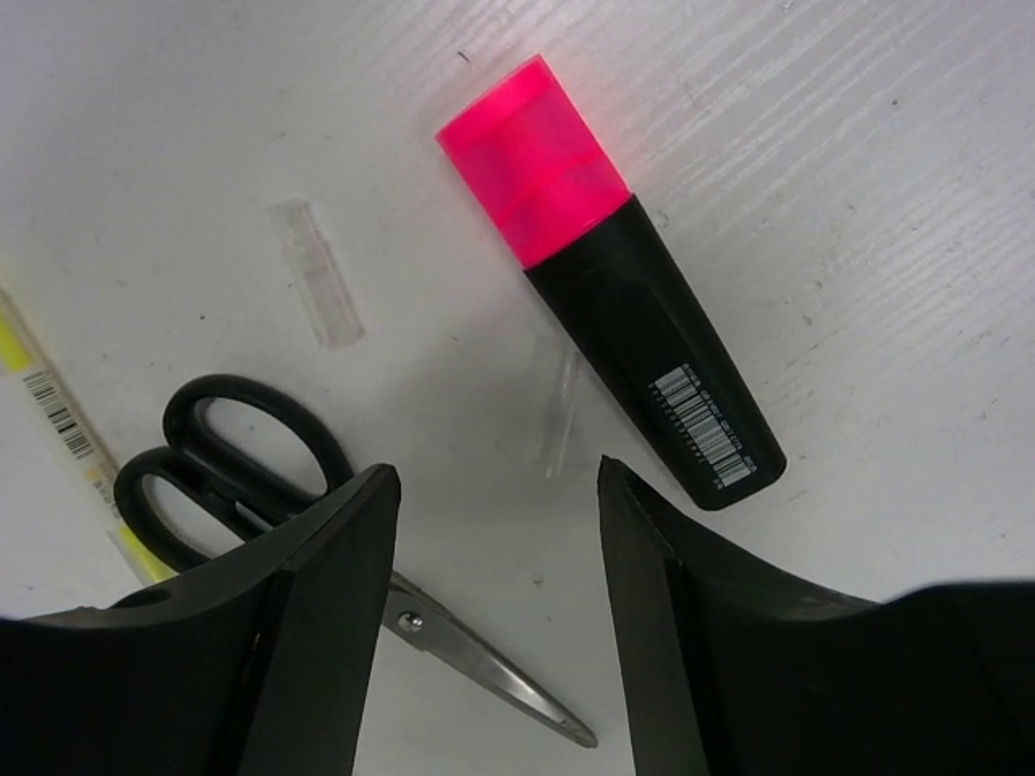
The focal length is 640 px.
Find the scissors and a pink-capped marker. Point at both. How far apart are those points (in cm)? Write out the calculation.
Scissors: pixel (199, 461), depth ~ 16.3 cm
Pink-capped marker: pixel (523, 149), depth ~ 12.3 cm
Offset across the image ~ 10.5 cm
Depth offset = 16.3 - 12.3 = 4.0 cm
Total distance = sqrt(offset across the image**2 + depth offset**2) = sqrt(10.5**2 + 4.0**2) = 11.2 cm
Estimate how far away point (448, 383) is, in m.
0.16
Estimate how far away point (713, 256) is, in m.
0.14
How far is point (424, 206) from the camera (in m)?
0.14
